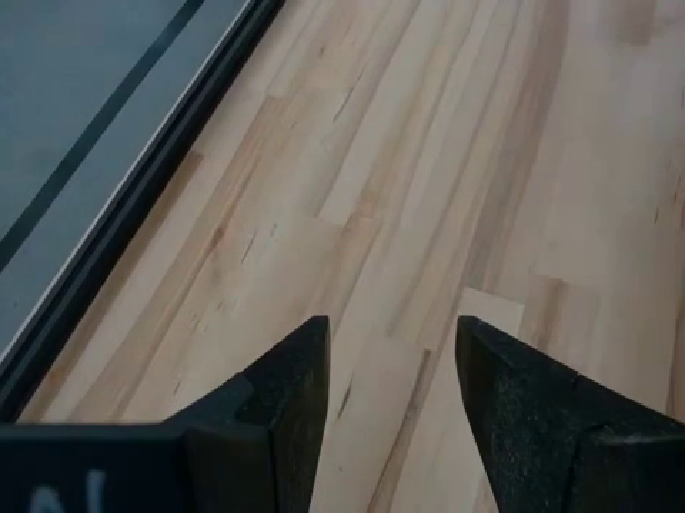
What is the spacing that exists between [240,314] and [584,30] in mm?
387

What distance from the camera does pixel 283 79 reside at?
1.392 feet

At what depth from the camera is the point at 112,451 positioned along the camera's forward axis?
36 millimetres

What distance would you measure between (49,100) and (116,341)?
175.1cm

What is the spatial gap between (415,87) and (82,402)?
0.354m

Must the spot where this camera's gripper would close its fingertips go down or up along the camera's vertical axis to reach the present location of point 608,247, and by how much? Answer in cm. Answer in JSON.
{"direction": "up", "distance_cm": 2.7}

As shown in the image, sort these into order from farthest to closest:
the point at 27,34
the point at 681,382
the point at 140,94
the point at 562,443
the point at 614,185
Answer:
the point at 27,34 > the point at 140,94 > the point at 614,185 > the point at 681,382 > the point at 562,443

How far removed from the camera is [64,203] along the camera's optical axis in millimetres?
1486

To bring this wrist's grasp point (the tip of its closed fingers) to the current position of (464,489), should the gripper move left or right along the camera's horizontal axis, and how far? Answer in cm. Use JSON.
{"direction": "right", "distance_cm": 5.7}

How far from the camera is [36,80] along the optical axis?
1.753 metres

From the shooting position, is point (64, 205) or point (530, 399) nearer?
point (530, 399)

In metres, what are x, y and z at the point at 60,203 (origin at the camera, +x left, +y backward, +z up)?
(0.893, -1.490, 0.170)

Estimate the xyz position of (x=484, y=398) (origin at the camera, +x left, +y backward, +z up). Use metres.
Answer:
(-0.028, -0.089, -0.028)

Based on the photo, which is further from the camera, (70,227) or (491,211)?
(70,227)

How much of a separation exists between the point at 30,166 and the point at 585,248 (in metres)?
1.770

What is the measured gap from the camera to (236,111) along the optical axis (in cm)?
41.4

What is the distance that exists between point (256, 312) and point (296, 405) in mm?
265

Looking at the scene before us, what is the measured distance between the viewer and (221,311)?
33.2 centimetres

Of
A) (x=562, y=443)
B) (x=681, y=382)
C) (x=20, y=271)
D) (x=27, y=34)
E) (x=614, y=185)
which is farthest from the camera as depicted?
(x=27, y=34)

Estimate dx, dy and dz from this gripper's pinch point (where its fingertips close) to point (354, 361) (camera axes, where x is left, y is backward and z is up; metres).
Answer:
(0.006, -0.196, -0.049)

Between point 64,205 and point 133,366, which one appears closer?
point 133,366

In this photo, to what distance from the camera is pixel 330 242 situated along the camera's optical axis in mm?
345

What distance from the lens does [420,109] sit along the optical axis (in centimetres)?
39.0

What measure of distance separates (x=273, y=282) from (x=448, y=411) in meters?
0.149

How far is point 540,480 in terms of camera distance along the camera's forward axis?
0.069m

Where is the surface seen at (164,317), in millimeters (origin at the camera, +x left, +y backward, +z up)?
(127, -336, -44)

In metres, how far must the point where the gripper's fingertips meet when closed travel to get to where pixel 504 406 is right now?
0.033
